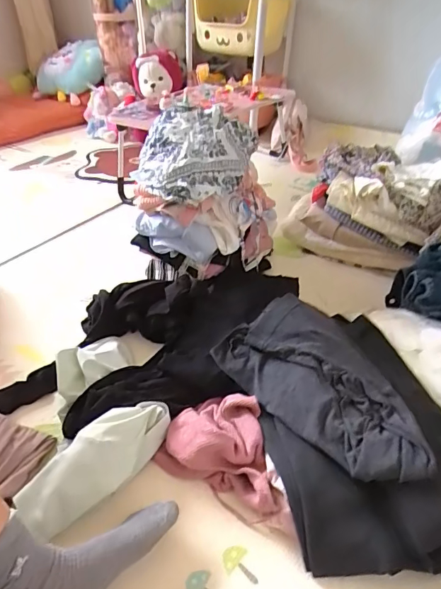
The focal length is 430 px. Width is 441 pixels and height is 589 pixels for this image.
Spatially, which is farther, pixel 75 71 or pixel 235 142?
pixel 75 71

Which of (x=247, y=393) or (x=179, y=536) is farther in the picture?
(x=247, y=393)

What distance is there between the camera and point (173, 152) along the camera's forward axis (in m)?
0.846

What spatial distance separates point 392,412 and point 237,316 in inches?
12.52

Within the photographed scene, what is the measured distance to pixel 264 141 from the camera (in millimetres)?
1832

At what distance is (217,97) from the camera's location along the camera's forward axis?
4.637 ft

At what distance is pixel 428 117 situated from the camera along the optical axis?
1.391m

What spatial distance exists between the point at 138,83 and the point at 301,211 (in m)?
1.063

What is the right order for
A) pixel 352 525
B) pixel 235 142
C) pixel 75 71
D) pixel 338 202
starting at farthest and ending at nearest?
1. pixel 75 71
2. pixel 338 202
3. pixel 235 142
4. pixel 352 525

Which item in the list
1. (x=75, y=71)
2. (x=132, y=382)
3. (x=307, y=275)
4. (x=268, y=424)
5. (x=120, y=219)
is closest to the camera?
(x=268, y=424)

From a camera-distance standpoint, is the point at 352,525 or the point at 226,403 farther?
the point at 226,403

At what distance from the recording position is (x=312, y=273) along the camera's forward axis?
1153 millimetres

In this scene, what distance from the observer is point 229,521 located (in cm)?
61.6

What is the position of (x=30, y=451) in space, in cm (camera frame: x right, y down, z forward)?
(-31.3, 25.8, 70.2)

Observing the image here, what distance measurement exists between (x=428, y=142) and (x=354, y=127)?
0.617m

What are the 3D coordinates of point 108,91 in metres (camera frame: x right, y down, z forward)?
(-0.540, -0.975, 2.119)

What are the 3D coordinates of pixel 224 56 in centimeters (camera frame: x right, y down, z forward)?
(1.6, -91.6, 170.8)

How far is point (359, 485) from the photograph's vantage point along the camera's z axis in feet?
1.868

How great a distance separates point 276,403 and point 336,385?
9.7 cm

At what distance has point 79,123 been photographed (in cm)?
224.5

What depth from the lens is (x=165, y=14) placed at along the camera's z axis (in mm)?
1621

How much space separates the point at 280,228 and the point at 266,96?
20.00 inches

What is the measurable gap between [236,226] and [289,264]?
1.058ft
